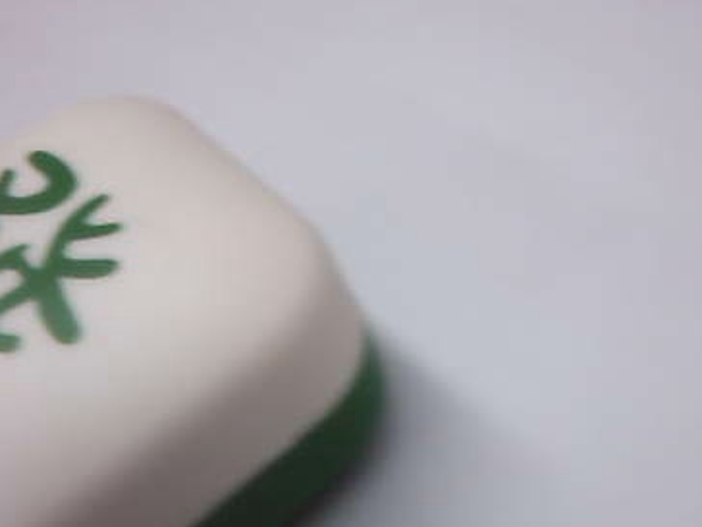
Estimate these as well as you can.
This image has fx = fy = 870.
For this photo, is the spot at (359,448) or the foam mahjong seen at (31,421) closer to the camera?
The foam mahjong seen at (31,421).
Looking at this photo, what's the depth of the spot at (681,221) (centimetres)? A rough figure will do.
20cm.
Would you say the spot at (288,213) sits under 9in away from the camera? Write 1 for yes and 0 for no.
1
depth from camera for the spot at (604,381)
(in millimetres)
179mm.
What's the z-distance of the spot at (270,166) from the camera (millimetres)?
255mm.
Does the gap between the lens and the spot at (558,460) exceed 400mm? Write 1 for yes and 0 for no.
0
